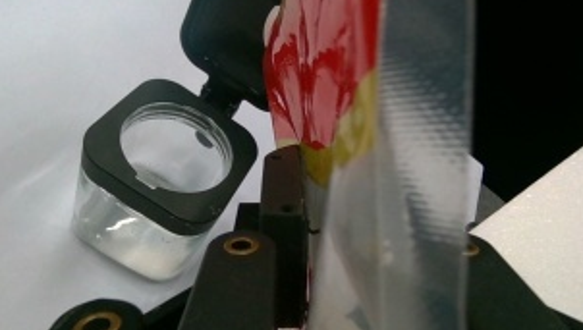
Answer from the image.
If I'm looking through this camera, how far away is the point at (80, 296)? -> 22.3 cm
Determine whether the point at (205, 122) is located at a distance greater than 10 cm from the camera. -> yes
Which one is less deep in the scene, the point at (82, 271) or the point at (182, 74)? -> the point at (82, 271)
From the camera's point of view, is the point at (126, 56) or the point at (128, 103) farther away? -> the point at (126, 56)
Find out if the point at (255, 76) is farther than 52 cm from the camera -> no
